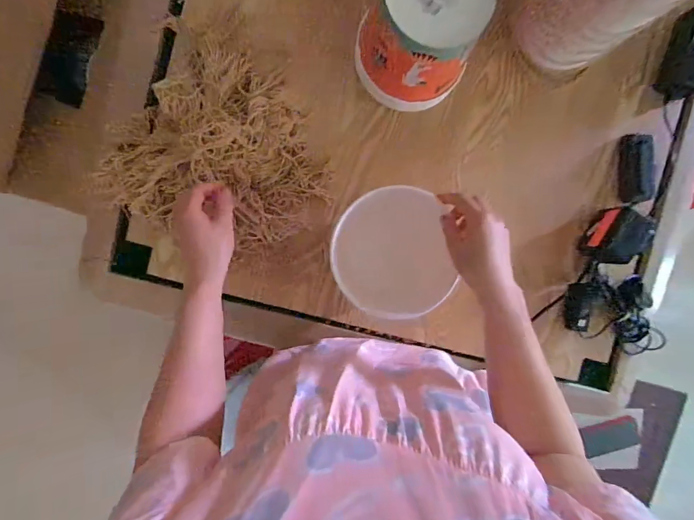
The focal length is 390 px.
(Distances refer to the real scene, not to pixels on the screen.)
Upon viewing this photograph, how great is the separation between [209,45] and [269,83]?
3.72 inches

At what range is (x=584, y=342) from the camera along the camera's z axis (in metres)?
0.63

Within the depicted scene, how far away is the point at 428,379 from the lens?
442 mm

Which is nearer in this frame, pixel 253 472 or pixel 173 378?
pixel 253 472

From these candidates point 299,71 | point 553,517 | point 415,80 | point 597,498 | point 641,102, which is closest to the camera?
point 553,517

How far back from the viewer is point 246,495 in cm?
27.4

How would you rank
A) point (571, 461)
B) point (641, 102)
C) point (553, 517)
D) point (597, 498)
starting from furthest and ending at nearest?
1. point (641, 102)
2. point (571, 461)
3. point (597, 498)
4. point (553, 517)

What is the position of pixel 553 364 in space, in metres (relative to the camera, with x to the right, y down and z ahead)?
(0.347, 0.176, 0.651)

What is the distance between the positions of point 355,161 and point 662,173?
491 mm

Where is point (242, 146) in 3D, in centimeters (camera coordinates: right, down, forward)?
(-14.6, -15.8, 53.8)

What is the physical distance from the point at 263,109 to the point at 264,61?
0.08 meters

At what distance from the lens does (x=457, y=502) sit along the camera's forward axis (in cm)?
27.2

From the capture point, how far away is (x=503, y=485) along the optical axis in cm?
28.9

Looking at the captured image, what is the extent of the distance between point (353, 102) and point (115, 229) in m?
0.40

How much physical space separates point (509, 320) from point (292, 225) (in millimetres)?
336

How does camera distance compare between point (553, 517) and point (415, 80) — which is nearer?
point (553, 517)

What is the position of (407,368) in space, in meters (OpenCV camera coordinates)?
(0.074, 0.134, 0.475)

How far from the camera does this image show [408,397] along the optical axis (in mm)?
400

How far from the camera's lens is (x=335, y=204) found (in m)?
0.61

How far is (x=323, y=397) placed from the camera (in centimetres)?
36.2

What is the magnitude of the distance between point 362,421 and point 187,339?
21.9 cm

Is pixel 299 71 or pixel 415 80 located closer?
pixel 415 80

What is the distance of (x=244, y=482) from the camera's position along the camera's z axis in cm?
28.8
